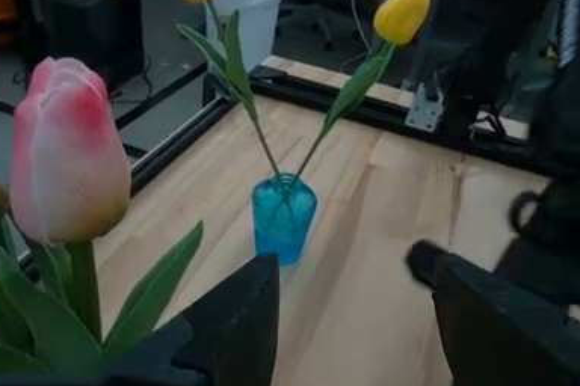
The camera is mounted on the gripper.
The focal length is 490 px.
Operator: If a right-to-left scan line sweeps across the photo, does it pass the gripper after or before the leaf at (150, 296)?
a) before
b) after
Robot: a
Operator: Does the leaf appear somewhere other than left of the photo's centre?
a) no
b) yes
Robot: a
